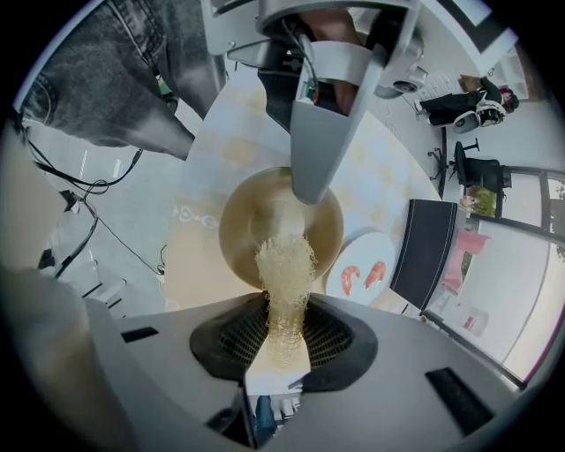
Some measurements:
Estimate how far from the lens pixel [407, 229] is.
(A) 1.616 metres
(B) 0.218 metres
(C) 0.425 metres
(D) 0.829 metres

(B)

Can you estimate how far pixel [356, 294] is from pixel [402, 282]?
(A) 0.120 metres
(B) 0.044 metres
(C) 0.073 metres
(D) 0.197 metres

(A)

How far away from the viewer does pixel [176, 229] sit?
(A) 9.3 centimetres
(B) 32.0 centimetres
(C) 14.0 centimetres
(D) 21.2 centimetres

(C)

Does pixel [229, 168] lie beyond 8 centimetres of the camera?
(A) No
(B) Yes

(B)

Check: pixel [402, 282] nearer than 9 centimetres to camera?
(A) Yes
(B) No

(B)

